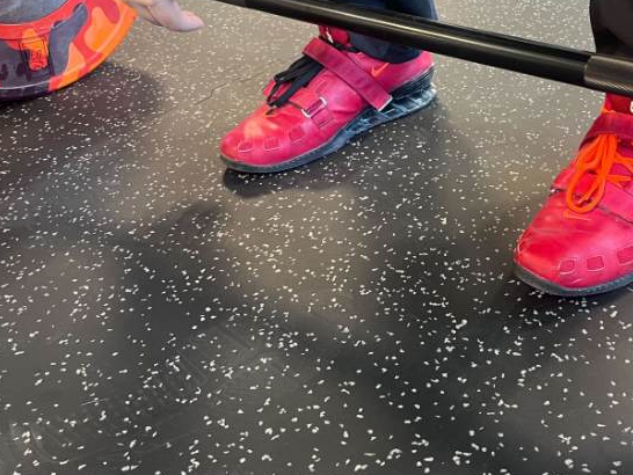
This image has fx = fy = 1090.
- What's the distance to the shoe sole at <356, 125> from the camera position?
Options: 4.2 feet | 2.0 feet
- 4.2 feet
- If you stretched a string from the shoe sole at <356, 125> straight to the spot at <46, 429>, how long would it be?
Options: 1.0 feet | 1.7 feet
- 1.7 feet
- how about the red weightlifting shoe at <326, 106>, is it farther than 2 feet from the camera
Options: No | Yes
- Yes
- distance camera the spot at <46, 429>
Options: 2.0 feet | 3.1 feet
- 3.1 feet
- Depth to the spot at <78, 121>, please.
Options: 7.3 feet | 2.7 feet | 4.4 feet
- 4.4 feet
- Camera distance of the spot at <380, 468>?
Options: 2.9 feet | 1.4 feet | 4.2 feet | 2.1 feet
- 2.9 feet
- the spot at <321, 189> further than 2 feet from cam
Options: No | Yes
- Yes
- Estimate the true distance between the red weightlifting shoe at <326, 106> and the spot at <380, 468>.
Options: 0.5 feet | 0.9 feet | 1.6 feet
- 1.6 feet
